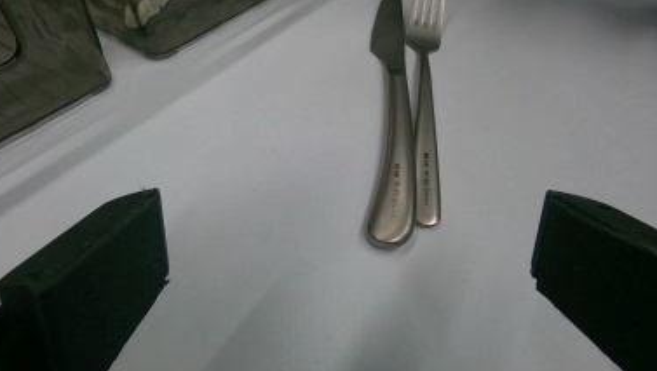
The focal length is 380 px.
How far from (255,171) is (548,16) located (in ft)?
0.881

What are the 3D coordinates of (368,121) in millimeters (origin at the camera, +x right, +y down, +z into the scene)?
(20, -33, 194)

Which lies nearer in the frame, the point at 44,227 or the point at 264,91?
the point at 44,227

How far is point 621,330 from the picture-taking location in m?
0.068

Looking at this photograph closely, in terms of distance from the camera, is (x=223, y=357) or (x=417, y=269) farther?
(x=417, y=269)

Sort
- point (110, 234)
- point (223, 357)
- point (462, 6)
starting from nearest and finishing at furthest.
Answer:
point (110, 234) < point (223, 357) < point (462, 6)

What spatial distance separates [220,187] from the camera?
0.158m

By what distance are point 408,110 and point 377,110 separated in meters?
0.016

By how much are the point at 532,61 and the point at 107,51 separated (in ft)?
0.855

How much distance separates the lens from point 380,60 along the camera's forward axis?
22.9 centimetres

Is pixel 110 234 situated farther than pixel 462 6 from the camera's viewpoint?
No

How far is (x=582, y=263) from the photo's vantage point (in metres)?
0.074

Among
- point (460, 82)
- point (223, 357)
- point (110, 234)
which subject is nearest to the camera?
point (110, 234)

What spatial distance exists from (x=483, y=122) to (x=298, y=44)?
0.117 metres

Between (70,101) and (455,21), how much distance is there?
24.8 cm

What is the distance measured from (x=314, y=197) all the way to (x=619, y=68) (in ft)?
0.776

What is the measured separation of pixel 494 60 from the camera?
245 millimetres

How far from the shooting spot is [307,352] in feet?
0.400

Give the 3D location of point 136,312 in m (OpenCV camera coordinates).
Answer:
(-0.039, 0.026, 0.075)

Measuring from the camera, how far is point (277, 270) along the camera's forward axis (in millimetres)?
138

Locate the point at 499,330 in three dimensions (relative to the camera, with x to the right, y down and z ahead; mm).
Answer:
(59, 50, 134)

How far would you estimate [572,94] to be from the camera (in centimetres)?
23.0

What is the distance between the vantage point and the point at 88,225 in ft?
0.224
